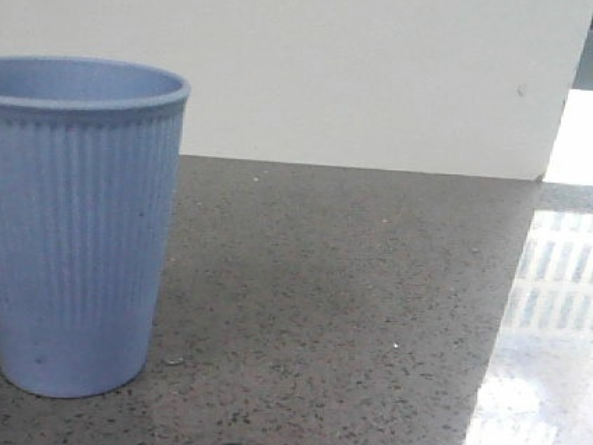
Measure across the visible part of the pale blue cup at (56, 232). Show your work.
Physical span ≈ 12.6 cm
Edge pixels: (56, 57), (56, 396)
Span in pixels = 396 − 57 = 339 px
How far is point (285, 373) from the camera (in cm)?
27.5
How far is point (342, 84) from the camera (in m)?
0.51
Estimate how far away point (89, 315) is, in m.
0.23
